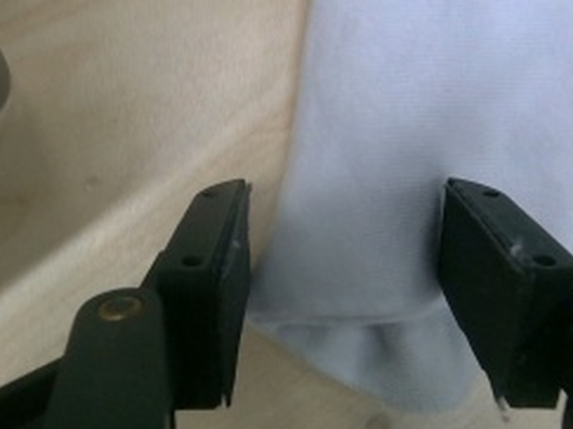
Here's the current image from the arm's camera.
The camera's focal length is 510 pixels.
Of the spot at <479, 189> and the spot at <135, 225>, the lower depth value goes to the spot at <479, 189>.
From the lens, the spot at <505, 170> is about 107 millimetres away.
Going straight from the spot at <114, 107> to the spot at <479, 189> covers 79 millimetres.
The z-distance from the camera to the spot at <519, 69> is 106 millimetres.
